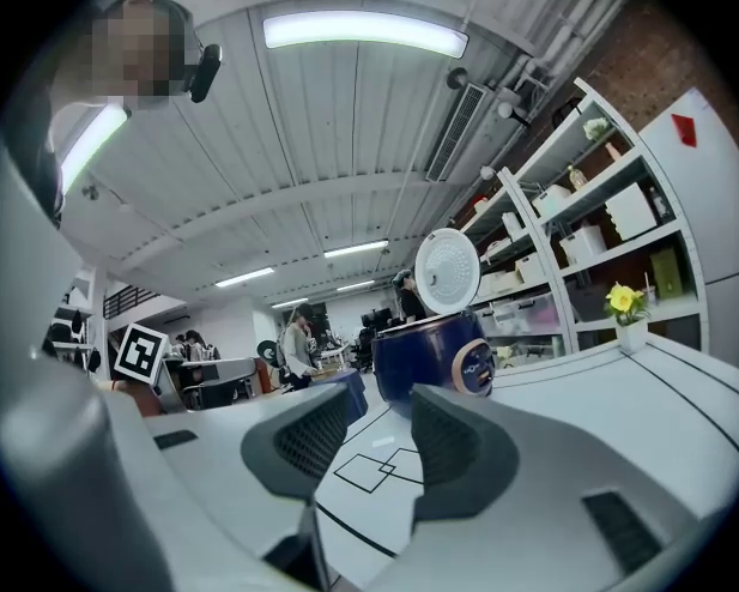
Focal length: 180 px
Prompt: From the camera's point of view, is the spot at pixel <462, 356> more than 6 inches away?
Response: yes

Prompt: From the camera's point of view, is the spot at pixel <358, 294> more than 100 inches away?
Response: yes

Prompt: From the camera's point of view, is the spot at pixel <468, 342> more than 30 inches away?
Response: no

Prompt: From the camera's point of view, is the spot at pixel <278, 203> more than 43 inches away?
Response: yes

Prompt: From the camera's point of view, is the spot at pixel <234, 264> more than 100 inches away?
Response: yes

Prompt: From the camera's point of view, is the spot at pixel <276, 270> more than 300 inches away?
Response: no

